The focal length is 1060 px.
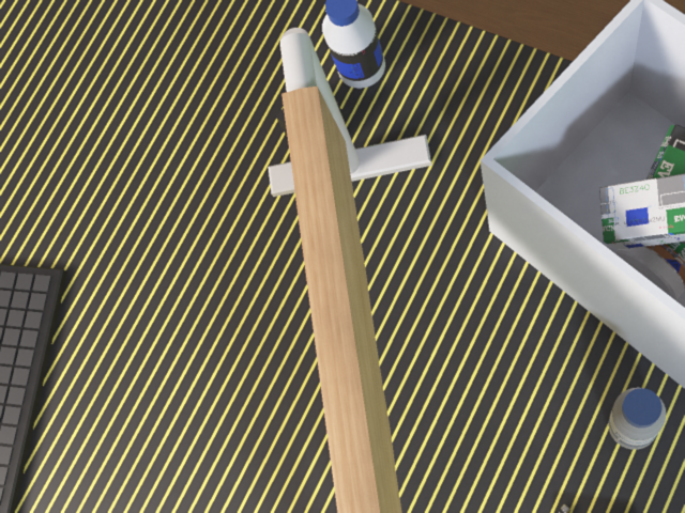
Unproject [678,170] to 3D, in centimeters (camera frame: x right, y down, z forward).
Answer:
(27.5, -7.1, 87.1)

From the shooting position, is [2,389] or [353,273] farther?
[2,389]

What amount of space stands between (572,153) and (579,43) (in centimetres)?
113.0

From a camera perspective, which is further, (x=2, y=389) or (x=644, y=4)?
(x=2, y=389)

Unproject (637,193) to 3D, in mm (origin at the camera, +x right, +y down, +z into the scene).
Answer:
(233, -50, 841)

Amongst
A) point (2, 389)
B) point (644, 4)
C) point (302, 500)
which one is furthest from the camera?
point (2, 389)

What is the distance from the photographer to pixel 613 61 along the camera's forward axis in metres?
0.922

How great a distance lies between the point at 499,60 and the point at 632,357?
0.325 meters

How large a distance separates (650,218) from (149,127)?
0.533 m

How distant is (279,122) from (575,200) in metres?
0.295

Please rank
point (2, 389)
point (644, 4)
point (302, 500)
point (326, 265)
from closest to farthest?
point (326, 265), point (644, 4), point (302, 500), point (2, 389)

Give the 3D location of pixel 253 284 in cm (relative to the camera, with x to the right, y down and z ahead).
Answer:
(-8.7, 2.8, 103.4)

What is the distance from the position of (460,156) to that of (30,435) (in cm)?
49.6

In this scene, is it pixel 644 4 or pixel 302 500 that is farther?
pixel 302 500

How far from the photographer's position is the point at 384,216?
1.032 m

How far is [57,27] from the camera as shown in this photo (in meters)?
1.170

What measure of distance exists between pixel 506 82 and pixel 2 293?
54.4 centimetres

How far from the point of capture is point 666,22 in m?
0.874

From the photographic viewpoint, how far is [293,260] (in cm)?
103.5

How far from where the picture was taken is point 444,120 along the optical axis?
105.3cm

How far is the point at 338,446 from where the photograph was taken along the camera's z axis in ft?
2.303

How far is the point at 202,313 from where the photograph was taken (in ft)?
3.393

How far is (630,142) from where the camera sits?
1.009 meters
